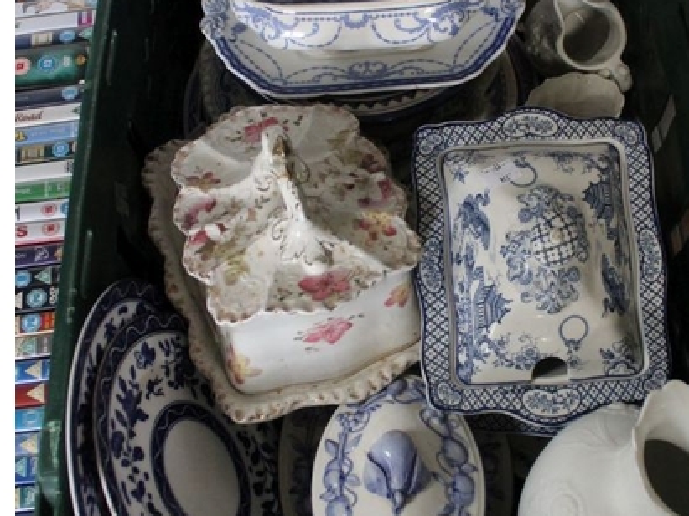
Q: How wide is the blue and white rectangular dish near (540, 268), so I know how far to open the claw?
Options: 8.5 cm | 16.3 cm
A: 16.3 cm
